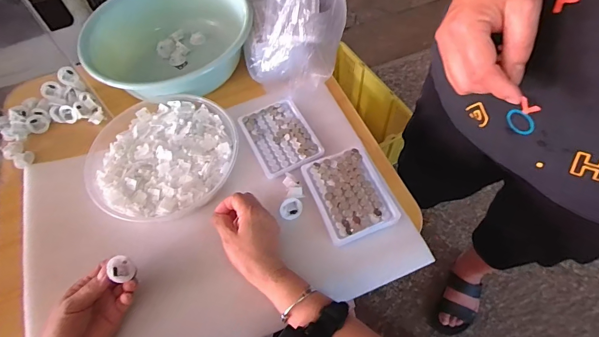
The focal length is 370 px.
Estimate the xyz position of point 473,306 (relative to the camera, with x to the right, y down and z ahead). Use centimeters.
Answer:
(51.2, 40.4, 108.4)

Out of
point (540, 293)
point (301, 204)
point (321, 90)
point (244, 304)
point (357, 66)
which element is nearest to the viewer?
point (244, 304)

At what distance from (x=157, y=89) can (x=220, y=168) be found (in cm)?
19.2

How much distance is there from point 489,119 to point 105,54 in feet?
2.09

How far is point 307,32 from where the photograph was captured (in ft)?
1.71

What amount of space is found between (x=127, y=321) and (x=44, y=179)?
0.913 ft

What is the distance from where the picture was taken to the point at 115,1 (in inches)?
26.51

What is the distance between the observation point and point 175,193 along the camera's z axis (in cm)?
54.5

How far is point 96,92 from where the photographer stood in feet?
2.12

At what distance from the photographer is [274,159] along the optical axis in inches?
22.54

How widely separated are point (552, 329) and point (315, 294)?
1016mm

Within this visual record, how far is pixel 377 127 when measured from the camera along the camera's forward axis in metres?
1.41

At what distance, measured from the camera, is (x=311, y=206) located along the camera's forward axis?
20.67 inches

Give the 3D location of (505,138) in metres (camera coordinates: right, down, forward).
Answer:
(0.225, -0.033, 0.402)

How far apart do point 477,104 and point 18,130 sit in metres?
0.74

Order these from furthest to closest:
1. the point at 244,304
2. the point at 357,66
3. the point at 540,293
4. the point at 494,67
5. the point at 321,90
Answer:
1. the point at 357,66
2. the point at 540,293
3. the point at 321,90
4. the point at 244,304
5. the point at 494,67

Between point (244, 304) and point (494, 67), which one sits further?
point (244, 304)

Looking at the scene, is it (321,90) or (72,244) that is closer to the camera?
(72,244)

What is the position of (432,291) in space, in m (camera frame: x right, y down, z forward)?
(0.417, 0.384, 1.155)

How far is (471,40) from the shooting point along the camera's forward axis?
0.29m

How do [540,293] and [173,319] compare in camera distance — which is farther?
[540,293]

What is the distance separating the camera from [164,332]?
1.526 ft

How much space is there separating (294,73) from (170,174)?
9.54 inches
